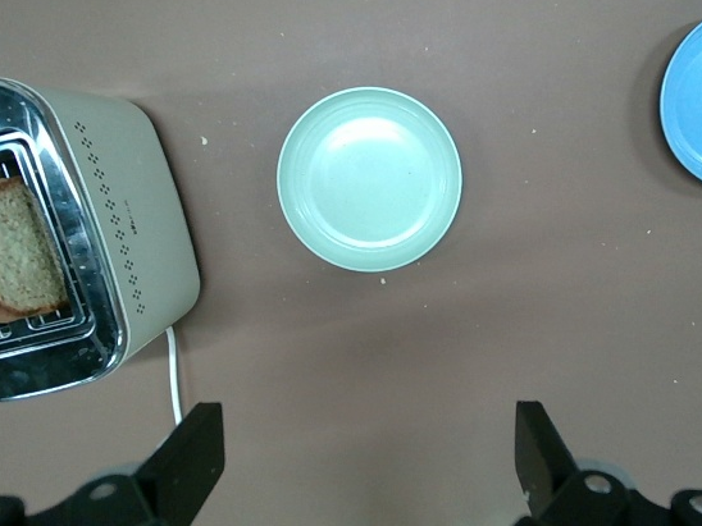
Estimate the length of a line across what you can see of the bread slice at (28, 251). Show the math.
Real size ≈ 9.7 cm
Endpoints: (28, 190), (28, 316)
Size in pixels = 316 - 190 = 126 px
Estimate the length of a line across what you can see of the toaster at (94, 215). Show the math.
Real size ≈ 24.8 cm
Endpoints: (94, 96), (94, 379)
Size in pixels = 379 - 96 = 283 px
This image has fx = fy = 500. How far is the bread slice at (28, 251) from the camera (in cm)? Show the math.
Distance from the camera = focal length * real size / size in pixels = 500 * 9.7 / 126 = 38.5 cm
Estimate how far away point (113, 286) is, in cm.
39.5
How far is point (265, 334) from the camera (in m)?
0.581
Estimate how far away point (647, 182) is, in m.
0.561
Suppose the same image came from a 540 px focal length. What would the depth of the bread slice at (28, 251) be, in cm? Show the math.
Distance from the camera = focal length * real size / size in pixels = 540 * 9.7 / 126 = 41.6 cm
